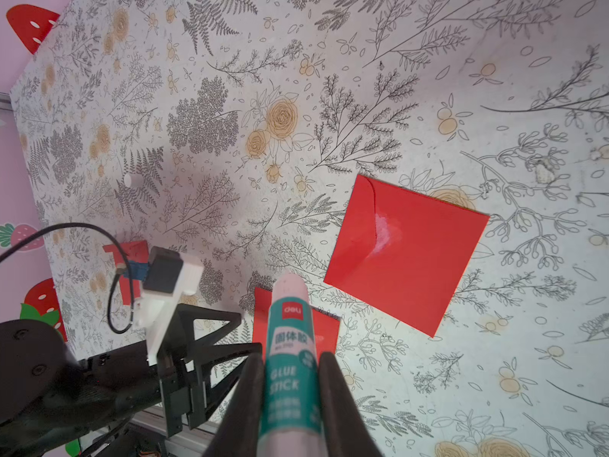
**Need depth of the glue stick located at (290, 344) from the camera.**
Estimated at 87 mm.

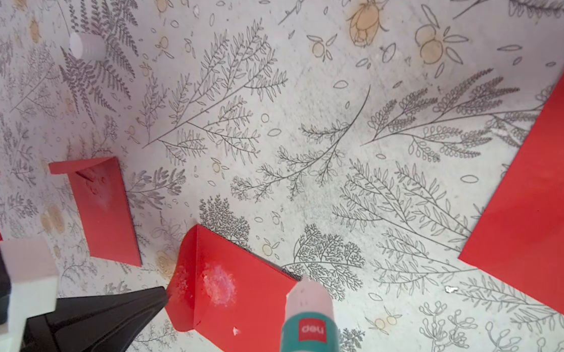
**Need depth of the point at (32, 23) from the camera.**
Estimated at 406 mm.

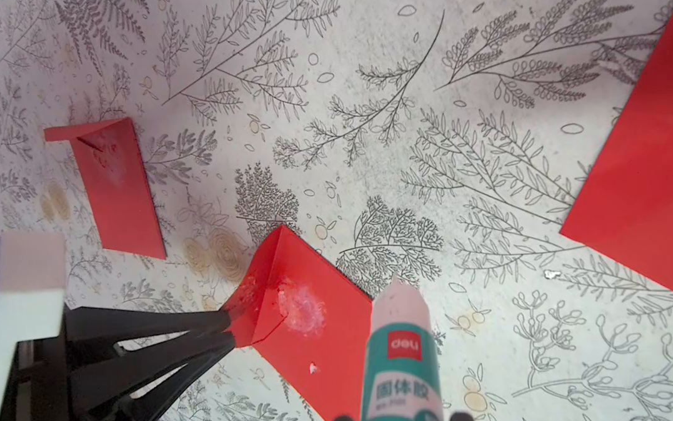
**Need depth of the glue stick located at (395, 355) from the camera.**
Estimated at 96 mm.

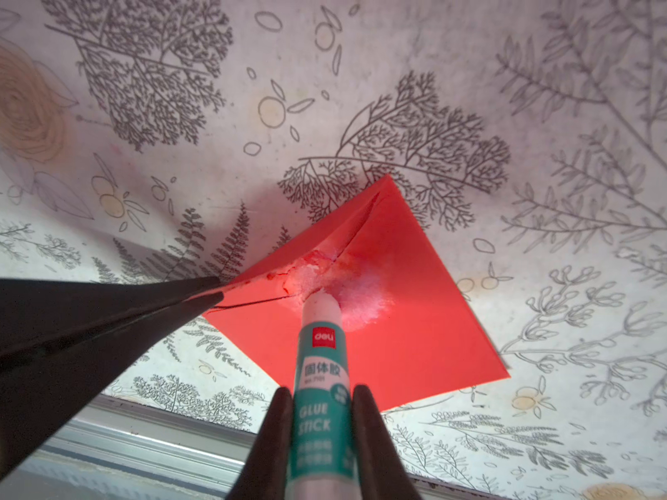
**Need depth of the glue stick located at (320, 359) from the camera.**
Estimated at 88 mm.

